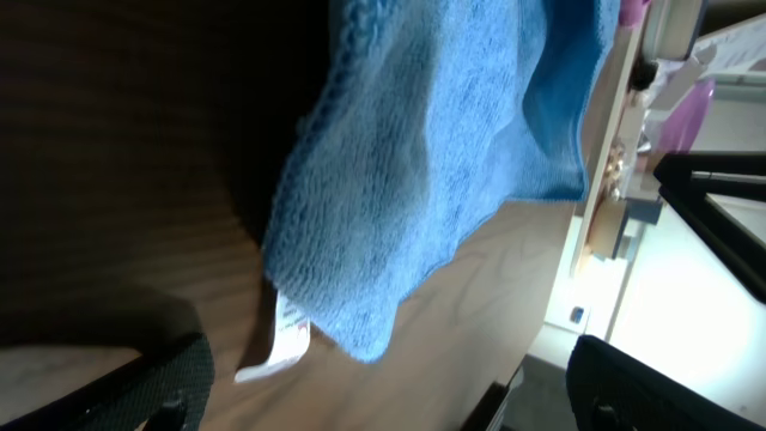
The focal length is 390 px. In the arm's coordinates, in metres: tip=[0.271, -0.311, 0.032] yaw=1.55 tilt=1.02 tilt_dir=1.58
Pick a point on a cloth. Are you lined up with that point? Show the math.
Cloth: pixel (439, 129)
Where the gripper would land if lowered vertically: (304, 316)
Gap right in the picture ≈ 0.081 m
Gap up in the picture ≈ 0.037 m
Picture right, in the arm's axes = (cos(yaw), sin(yaw)) = (cos(1.55), sin(1.55)) = (0.021, 1.000)
Picture up, in the arm's axes = (-sin(yaw), cos(yaw)) = (-1.000, 0.021)
Move = gap right · picture right + gap up · picture up = 0.081 · (0.021, 1.000) + 0.037 · (-1.000, 0.021) = (-0.035, 0.082) m
New position = tip + move = (0.271, -0.311) + (-0.035, 0.082) = (0.236, -0.229) m
Length of the move = √((-0.035)² + 0.082²) = 0.089 m
Lined up (within 0.02 m)? 0.089 ≥ 0.02, so no
